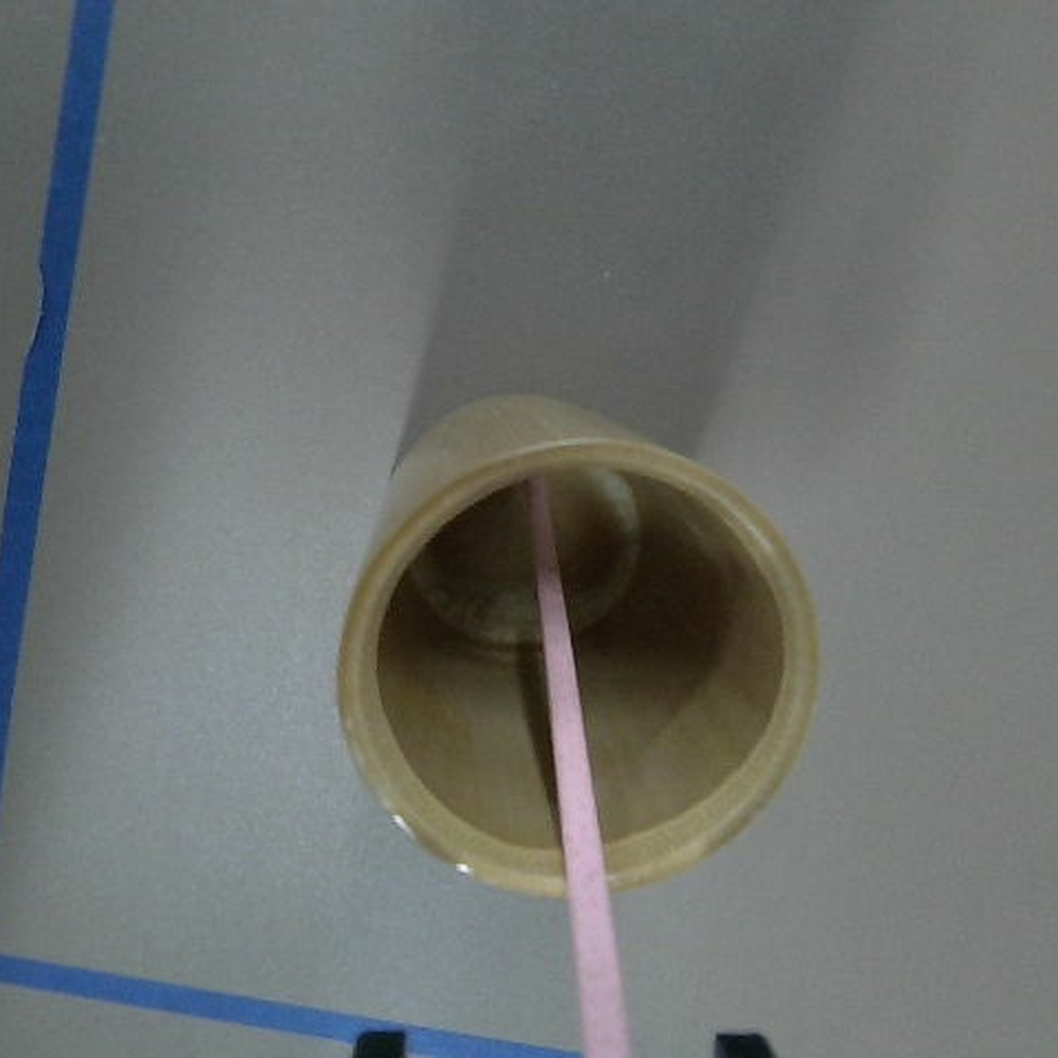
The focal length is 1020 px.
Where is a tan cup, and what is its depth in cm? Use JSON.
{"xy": [730, 671], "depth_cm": 20.9}
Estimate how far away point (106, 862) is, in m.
0.315
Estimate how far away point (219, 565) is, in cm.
29.8
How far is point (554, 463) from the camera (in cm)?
16.9
